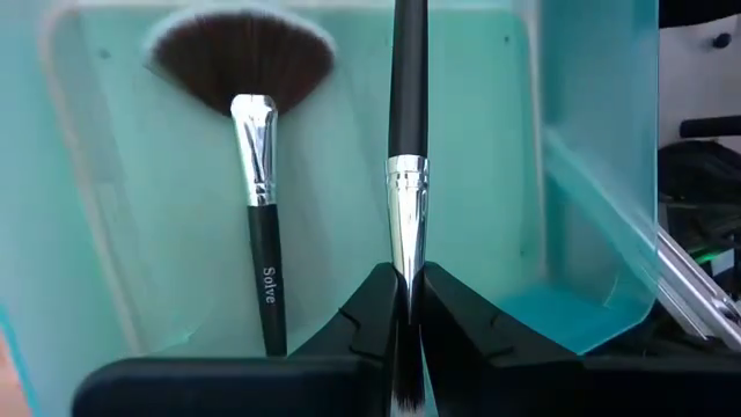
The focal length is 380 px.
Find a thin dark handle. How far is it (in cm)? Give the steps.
Pixel: (408, 121)
Opposite edges: (391, 78), (427, 79)
Apparent size = √((427 − 391)² + (79 − 78)²) = 36 px
Physical size ≈ 1.0 cm
Distance from the camera = focal length × physical size ÷ apparent size = 380 × 1.0 ÷ 36 = 10.6 cm
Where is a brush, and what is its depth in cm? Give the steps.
Pixel: (408, 177)
Opposite edges: (388, 207), (426, 207)
Apparent size = 426 − 388 = 38 px
Physical size ≈ 1.0 cm
Distance from the camera = focal length × physical size ÷ apparent size = 380 × 1.0 ÷ 38 = 10.0 cm
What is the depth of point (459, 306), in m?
0.08
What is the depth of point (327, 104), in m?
0.17
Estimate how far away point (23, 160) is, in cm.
13.1
